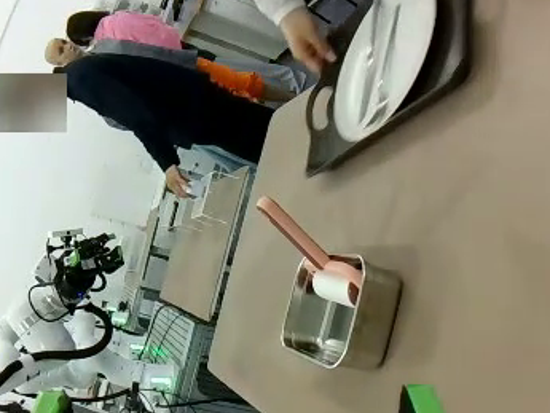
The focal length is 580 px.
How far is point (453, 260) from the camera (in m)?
0.546
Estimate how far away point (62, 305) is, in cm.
118.4
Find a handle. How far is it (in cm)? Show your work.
Pixel: (271, 211)
Opposite edges: (259, 199), (326, 265)
Size in pixels = √((326 - 259)² + (265 - 199)²) = 94 px
True size ≈ 11.0 cm
Depth = focal length · true size / size in pixels = 580 · 11.0 / 94 = 67.9 cm
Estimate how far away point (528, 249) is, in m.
0.448
